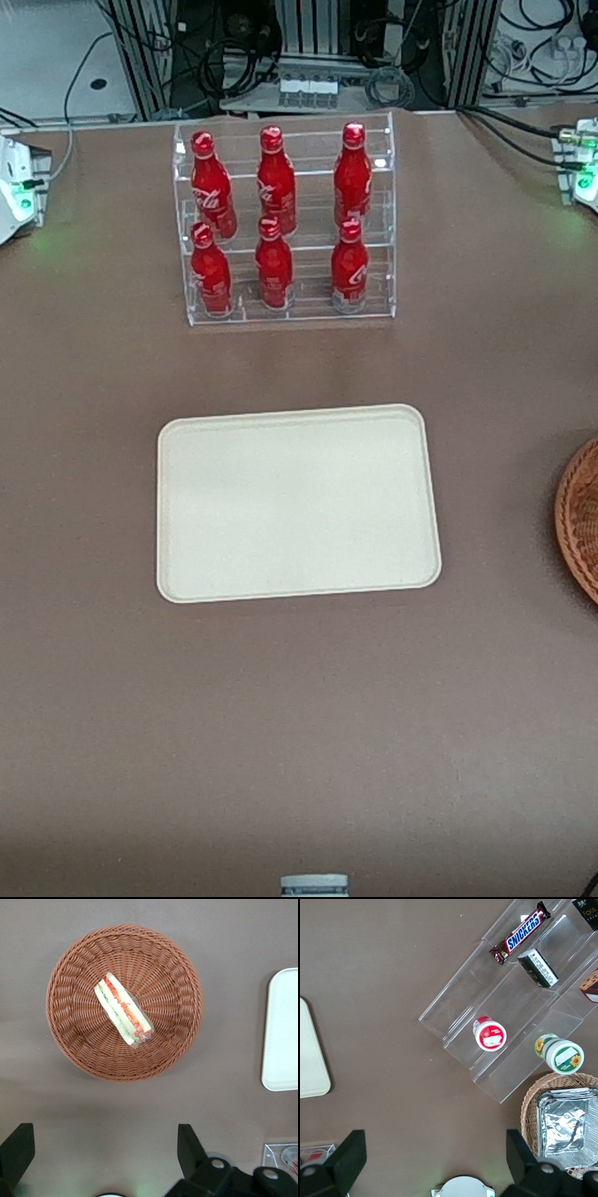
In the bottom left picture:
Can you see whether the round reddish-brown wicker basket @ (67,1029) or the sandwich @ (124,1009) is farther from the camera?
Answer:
That would be the round reddish-brown wicker basket.
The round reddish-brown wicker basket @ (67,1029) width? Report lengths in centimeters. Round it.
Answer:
Best guess: 29 cm.
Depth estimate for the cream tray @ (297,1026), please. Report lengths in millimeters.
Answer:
Estimated at 514 mm.
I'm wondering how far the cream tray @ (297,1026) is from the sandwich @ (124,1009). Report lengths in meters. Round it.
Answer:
Looks like 0.38 m.
